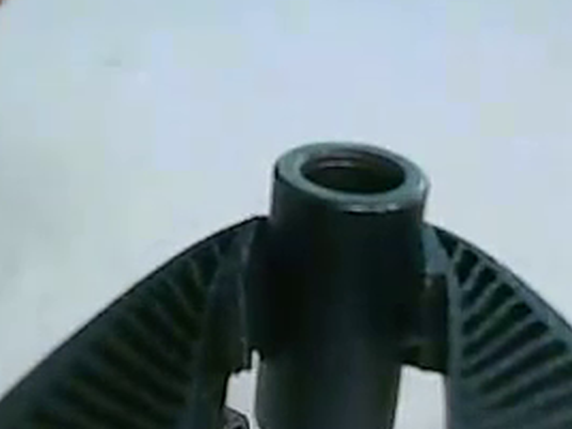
Looking at this photo, what's the depth of the spot at (28, 327)?
a: 18.5 cm
b: 30.4 cm
b
The spot at (319, 107) or the spot at (255, 11), farther from camera?
a: the spot at (255, 11)
b: the spot at (319, 107)
a
The spot at (295, 45) is how far from the camera?
a: 46.7 cm
b: 79.2 cm
a
